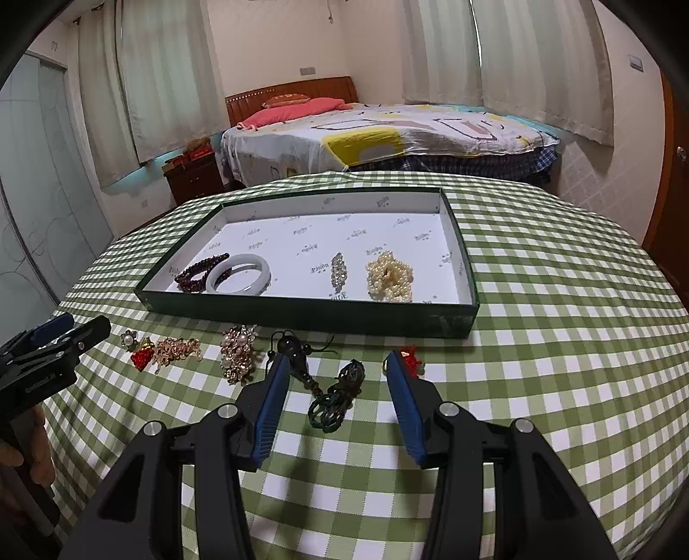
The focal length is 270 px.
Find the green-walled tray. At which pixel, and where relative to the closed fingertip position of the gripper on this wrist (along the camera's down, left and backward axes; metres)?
[301,317], offset (-0.020, 0.027, -0.062)

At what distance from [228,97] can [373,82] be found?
4.628 ft

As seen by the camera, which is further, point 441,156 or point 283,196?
point 441,156

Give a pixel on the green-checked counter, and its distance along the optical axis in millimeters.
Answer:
(559, 343), 149 millimeters

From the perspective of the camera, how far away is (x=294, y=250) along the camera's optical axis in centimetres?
29.2

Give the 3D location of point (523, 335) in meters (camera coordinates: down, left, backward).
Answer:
(0.031, -0.144, -0.164)

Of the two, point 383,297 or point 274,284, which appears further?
point 274,284

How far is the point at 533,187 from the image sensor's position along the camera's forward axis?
42.8 centimetres

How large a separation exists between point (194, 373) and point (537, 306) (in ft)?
0.963

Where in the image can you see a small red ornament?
(409, 359)

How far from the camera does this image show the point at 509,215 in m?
0.301

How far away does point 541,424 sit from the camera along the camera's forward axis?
112 mm

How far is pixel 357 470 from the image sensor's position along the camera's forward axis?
0.397 feet

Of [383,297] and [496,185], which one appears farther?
[496,185]

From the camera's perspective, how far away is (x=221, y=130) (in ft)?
6.184

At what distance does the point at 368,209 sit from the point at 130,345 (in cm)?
33.1

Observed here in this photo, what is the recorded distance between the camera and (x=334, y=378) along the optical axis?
6.64 inches

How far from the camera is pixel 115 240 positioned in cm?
181.0

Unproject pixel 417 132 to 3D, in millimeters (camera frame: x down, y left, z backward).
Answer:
(-452, -225, -608)

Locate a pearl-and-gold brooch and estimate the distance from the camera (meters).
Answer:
[237, 350], 0.178 meters

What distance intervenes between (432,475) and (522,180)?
135.7 cm

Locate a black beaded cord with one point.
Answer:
(296, 354)

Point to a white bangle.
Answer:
(237, 276)
